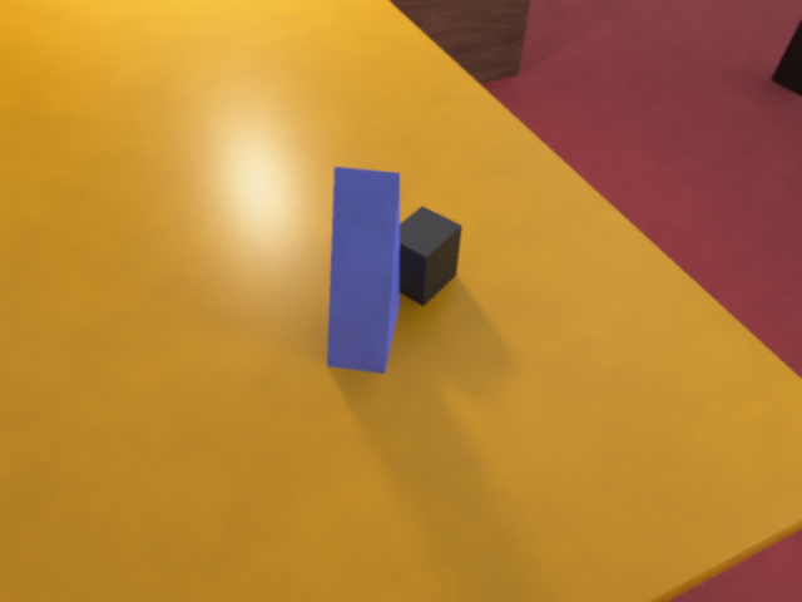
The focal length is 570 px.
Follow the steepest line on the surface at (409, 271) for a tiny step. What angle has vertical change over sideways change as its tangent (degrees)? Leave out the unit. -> 90
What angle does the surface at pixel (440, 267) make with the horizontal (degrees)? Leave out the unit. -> 90
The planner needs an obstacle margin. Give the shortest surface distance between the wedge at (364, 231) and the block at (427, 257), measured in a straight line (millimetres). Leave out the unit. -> 12
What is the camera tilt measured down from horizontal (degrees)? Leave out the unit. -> 47
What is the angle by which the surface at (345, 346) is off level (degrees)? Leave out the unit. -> 62
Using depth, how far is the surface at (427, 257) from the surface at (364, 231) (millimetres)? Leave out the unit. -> 62
